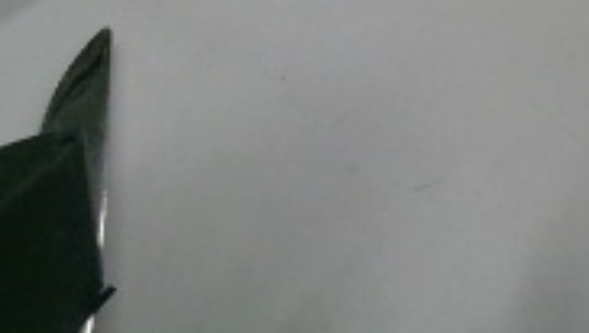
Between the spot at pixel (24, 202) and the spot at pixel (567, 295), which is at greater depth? The spot at pixel (567, 295).
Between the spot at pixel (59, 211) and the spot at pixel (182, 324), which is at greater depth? The spot at pixel (182, 324).
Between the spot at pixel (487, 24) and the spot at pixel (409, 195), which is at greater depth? The spot at pixel (487, 24).
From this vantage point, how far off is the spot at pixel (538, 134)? 16.3 centimeters.
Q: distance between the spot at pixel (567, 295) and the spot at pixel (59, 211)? 10.3 centimeters.
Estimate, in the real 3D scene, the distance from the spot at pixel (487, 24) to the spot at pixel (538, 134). 3.7 centimeters.
